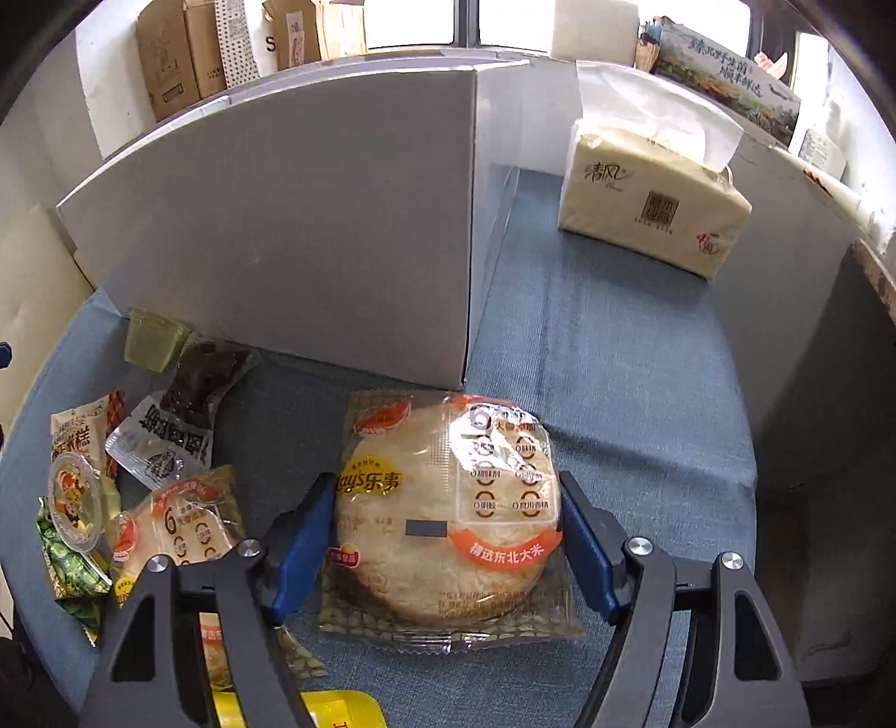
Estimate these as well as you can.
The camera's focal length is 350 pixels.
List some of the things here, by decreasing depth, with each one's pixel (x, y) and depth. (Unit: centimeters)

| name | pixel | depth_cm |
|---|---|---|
| tissue pack | [647, 173] | 15.8 |
| rice cake snack packet | [448, 534] | 9.5 |
| white cardboard box | [353, 213] | 8.4 |

